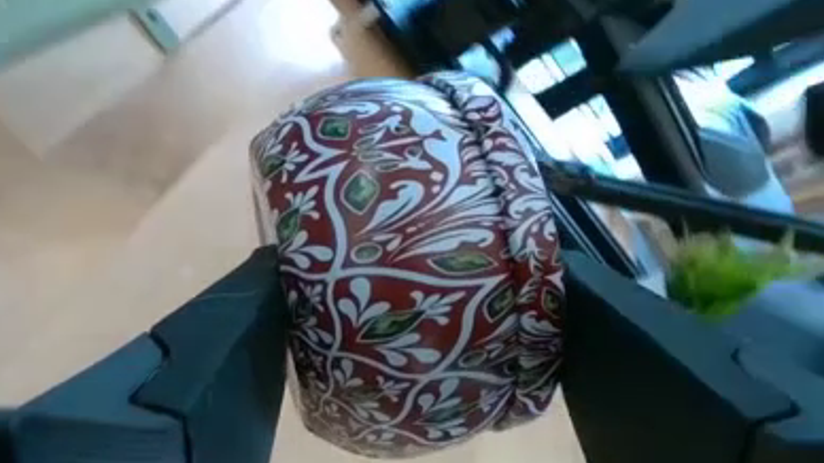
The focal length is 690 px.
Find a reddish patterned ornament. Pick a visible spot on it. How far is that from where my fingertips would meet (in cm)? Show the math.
Where the fingertips would meet: at (418, 280), depth ≈ 11.0 cm
Reddish patterned ornament: at (406, 219), depth ≈ 9.4 cm
Forward = object depth - fingertip depth = 9.4 - 11.0 = -1.6 cm
Right of the fingertips ≈ -0.3 cm
Down from the fingertips ≈ -1.1 cm
Total distance = √(forward² + right² + down²) = √((-1.6)² + (-0.3)² + (-1.1)²) = 2.0 cm
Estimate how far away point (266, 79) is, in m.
0.409
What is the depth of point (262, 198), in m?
0.104
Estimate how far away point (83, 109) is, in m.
0.303
